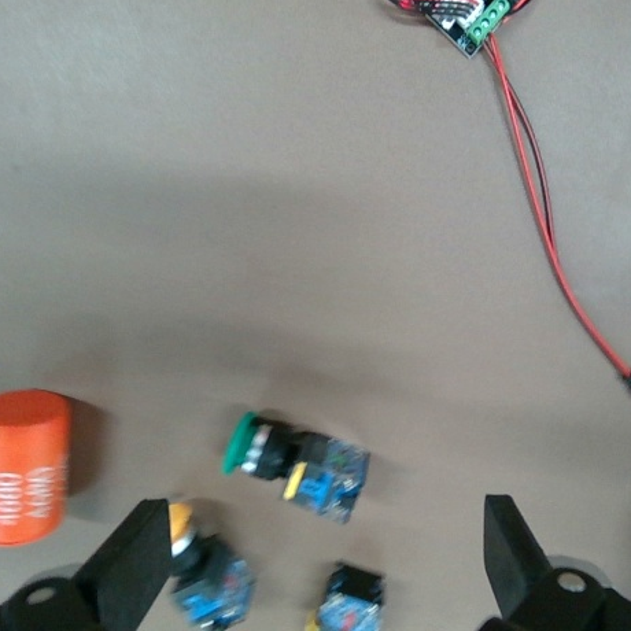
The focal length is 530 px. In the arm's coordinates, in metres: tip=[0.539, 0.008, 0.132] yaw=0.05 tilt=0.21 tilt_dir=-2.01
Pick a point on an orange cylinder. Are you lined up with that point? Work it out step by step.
Orange cylinder: pixel (19, 428)
Where the gripper would land: (370, 348)
Offset right in the picture ≈ -0.193 m
Offset up in the picture ≈ -0.036 m
Picture right, in the arm's axes = (cos(yaw), sin(yaw)) = (cos(0.05), sin(0.05)) = (0.999, 0.050)
Picture up, in the arm's axes = (-sin(yaw), cos(yaw)) = (-0.050, 0.999)
Move = offset right × picture right + offset up × picture up = -0.193 × (0.999, 0.050) + (-0.036) × (-0.050, 0.999) = (-0.191, -0.046) m
New position = tip + move = (0.539, 0.008) + (-0.191, -0.046) = (0.348, -0.038) m
Distance to move = √((-0.191)² + (-0.046)²) = 0.196 m
Lined up (within 0.02 m)? 0.196 ≥ 0.02, so no
